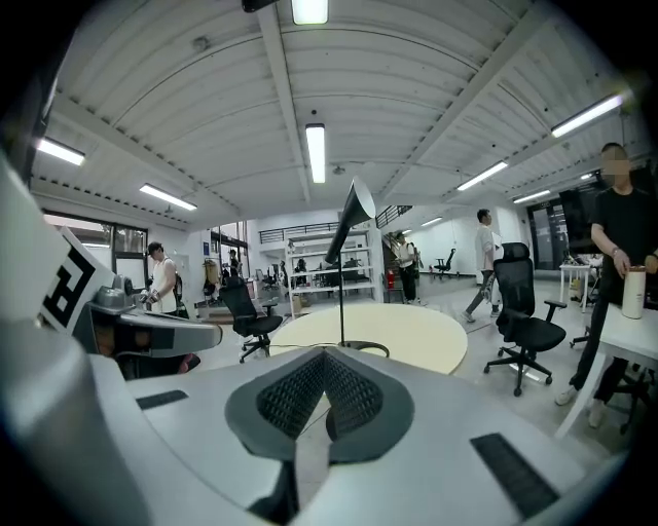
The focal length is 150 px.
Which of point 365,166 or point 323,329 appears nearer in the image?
point 323,329

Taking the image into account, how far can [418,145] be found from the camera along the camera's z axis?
6.224ft

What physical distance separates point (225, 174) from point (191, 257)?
340.7cm

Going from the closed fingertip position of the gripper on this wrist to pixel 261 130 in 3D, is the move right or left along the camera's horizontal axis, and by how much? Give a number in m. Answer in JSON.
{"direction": "left", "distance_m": 0.801}

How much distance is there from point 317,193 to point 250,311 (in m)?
2.984

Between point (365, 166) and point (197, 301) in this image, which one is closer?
point (365, 166)

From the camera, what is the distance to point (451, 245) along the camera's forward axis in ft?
14.765

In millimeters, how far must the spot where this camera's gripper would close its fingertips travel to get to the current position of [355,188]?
460

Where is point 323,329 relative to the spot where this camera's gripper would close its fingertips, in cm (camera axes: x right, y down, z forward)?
(-0.5, 31.0, 78.3)

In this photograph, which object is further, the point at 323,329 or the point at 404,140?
the point at 404,140

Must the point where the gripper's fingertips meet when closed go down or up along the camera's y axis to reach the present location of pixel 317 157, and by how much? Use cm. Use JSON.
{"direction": "up", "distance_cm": 149.3}

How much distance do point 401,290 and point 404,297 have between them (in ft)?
0.708

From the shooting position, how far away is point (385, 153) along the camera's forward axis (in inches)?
86.93

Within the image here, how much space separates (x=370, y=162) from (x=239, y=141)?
6.332ft

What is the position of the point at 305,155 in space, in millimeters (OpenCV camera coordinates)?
(-308, -1774, 2133)

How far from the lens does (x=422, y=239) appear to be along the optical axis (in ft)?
17.843

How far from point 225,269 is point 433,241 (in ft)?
25.346

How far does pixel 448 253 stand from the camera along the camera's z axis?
15.203ft

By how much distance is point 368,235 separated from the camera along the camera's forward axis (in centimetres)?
365.3

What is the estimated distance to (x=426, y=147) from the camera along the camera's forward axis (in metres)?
1.773

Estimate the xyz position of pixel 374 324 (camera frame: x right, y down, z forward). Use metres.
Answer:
(0.295, 0.335, 0.880)

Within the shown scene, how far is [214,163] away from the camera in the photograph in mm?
1876

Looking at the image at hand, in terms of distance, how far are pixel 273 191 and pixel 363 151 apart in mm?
2059

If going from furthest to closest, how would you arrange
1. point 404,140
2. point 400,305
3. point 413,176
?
1. point 413,176
2. point 404,140
3. point 400,305

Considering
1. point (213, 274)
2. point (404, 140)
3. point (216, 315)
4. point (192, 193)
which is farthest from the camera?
point (213, 274)

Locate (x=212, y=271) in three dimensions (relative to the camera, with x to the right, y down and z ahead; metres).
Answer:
(-3.793, 0.118, 4.568)

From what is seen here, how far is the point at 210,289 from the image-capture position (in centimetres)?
440.1
